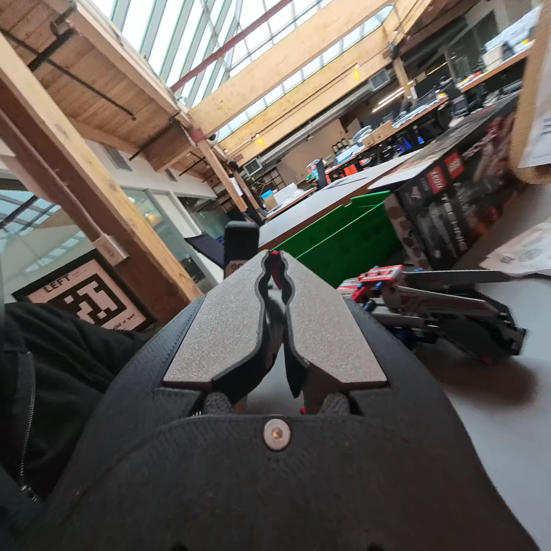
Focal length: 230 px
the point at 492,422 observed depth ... 0.164 m
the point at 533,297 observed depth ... 0.225 m
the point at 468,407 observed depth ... 0.179 m
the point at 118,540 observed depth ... 0.037 m
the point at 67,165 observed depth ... 0.870 m
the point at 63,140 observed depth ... 0.872 m
